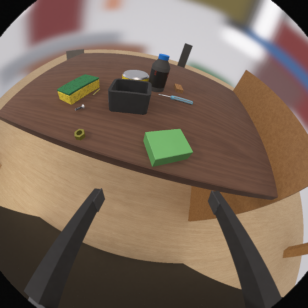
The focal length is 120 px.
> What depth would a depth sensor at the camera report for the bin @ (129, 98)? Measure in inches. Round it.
9 in
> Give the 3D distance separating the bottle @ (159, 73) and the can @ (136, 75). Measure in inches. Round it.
3 in
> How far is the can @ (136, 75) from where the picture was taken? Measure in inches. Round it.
12 in
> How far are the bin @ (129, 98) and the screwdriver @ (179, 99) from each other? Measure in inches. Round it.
7 in
